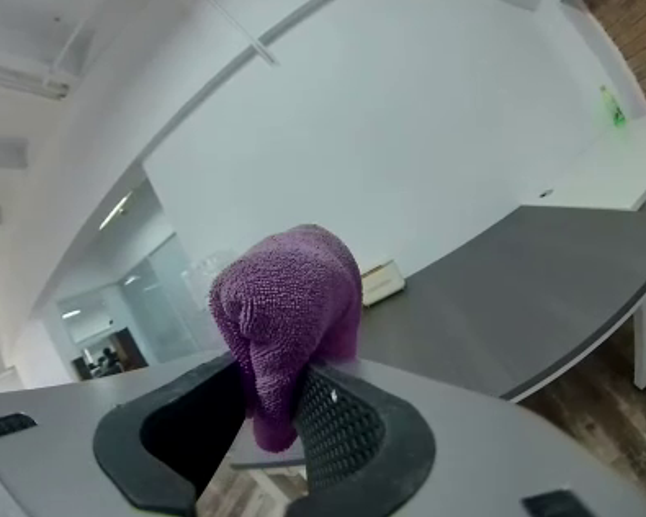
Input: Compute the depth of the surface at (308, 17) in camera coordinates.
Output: Roughly 92.6 cm
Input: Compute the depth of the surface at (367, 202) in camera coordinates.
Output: Roughly 109.0 cm
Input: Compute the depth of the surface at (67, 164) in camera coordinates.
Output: Roughly 127.4 cm
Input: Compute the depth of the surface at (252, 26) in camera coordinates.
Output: Roughly 93.7 cm
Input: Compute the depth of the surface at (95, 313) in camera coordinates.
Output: Roughly 313.8 cm
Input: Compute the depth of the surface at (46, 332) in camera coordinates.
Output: Roughly 225.5 cm
